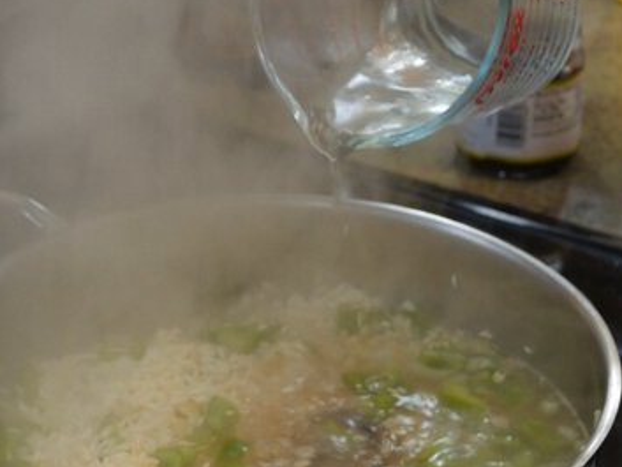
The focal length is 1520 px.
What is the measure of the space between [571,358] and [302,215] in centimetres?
22

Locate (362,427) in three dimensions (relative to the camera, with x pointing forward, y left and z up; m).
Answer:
(1.03, -0.03, -0.13)

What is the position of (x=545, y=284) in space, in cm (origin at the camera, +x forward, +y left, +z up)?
(102, -16, -3)

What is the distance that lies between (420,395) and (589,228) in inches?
9.4

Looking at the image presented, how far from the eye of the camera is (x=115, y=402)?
3.45 feet

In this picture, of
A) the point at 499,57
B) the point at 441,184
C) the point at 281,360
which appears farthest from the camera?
the point at 441,184

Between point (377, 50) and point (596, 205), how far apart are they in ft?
0.99

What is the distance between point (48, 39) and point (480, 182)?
388 millimetres

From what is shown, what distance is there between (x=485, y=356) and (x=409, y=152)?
0.29 metres

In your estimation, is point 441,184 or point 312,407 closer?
point 312,407

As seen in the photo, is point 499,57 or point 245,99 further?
point 245,99

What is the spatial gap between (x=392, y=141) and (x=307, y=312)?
221 mm

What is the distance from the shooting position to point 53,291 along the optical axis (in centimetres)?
107

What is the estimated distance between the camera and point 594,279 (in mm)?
1165

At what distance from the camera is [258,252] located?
3.72 feet

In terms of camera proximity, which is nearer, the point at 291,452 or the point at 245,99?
the point at 291,452

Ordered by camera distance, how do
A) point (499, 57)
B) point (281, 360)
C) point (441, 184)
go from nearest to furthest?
1. point (499, 57)
2. point (281, 360)
3. point (441, 184)

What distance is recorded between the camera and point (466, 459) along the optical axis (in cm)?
101

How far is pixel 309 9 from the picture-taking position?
3.40ft

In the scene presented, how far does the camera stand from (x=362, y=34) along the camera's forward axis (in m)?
1.05

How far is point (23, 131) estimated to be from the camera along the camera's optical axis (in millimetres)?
1214

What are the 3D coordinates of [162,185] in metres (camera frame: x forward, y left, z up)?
(1.26, 0.12, 0.04)

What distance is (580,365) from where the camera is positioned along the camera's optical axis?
3.39 feet
